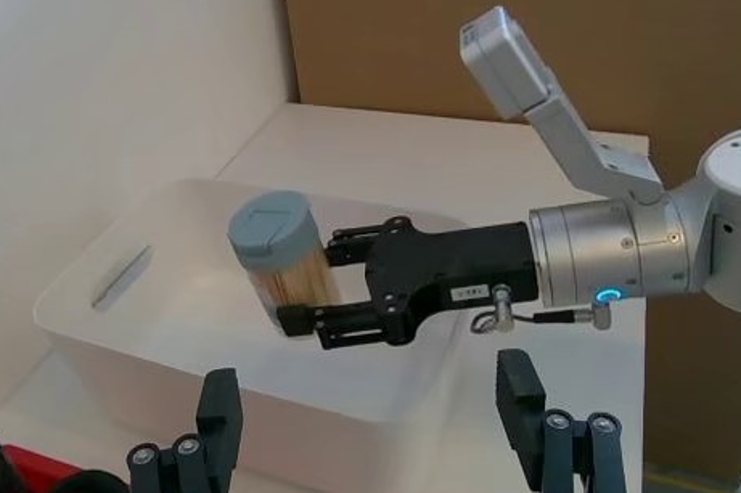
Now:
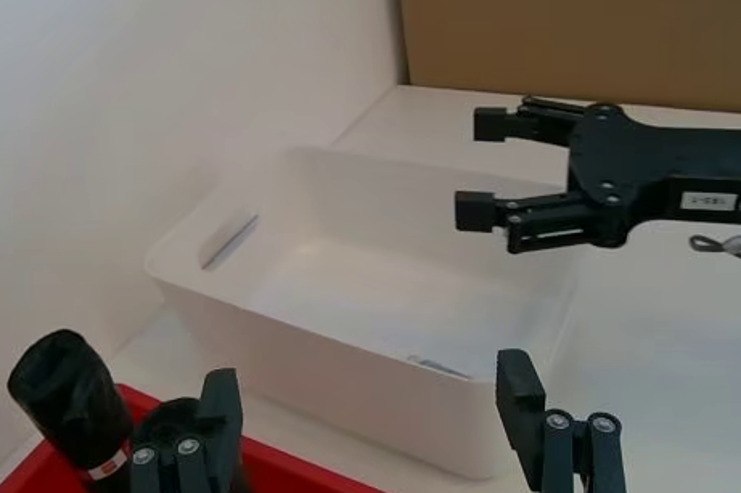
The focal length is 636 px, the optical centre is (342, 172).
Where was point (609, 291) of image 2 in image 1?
hidden
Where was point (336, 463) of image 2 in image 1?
out of view
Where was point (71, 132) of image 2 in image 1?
out of view
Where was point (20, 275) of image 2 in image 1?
out of view
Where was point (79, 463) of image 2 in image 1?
out of view
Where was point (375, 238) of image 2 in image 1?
hidden
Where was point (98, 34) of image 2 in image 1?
out of view
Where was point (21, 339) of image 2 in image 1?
out of view
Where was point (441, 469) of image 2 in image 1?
out of view
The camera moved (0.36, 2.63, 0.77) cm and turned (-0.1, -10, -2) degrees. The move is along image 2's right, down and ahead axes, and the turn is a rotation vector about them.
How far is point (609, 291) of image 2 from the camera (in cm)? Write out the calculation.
In image 1: hidden, so can't triangulate
Depth ≈ 53.6 cm
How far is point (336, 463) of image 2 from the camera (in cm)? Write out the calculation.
In image 1: out of view, so can't triangulate
Depth ≈ 43.4 cm
